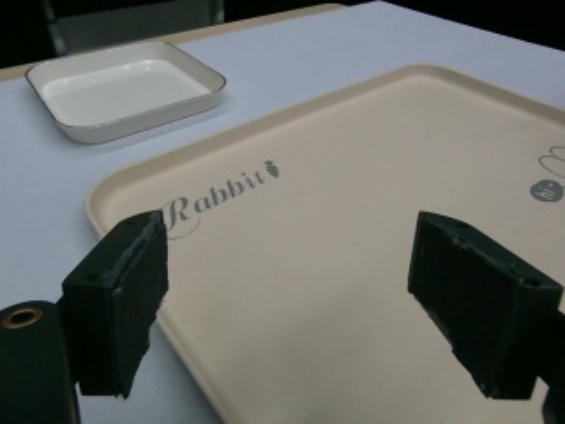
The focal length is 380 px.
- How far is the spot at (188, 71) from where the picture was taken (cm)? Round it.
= 40
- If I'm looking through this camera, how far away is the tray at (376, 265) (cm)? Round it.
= 22
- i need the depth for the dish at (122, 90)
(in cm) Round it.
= 37
